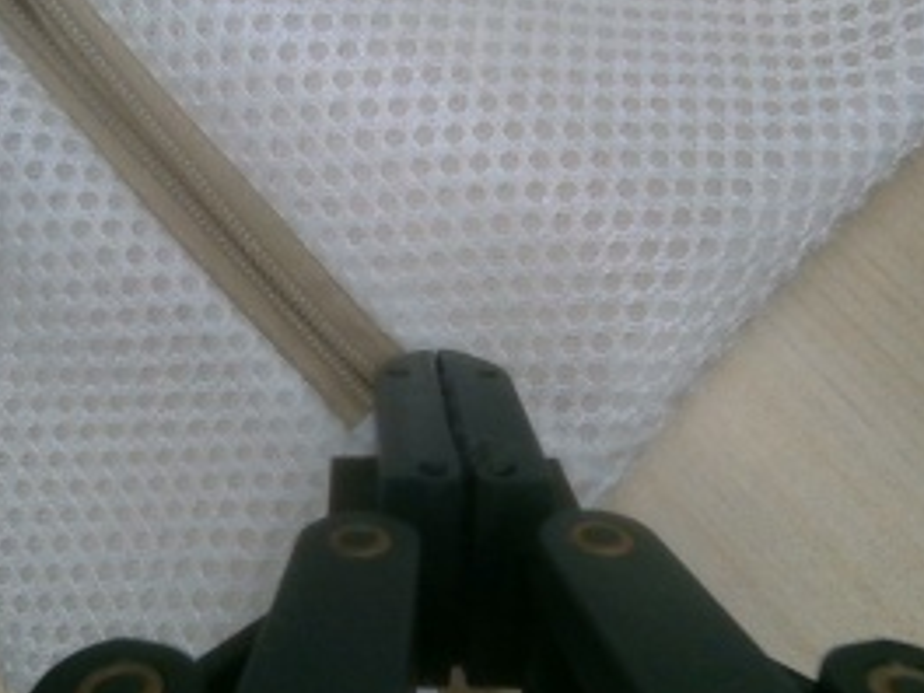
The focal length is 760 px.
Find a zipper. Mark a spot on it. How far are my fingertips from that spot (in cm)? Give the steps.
Where the fingertips would meet: at (426, 411), depth ≈ 11.2 cm
Zipper: at (166, 173), depth ≈ 12.0 cm
Ahead = object depth - fingertip depth = 12.0 - 11.2 = 0.8 cm
Right of the fingertips ≈ -4.0 cm
Down from the fingertips ≈ -3.7 cm
Distance = sqrt(ahead^2 + right^2 + down^2) = sqrt(0.8^2 + (-4.0)^2 + (-3.7)^2) = 5.5 cm
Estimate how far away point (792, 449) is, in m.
0.107
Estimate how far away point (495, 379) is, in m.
0.089
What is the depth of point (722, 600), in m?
0.105
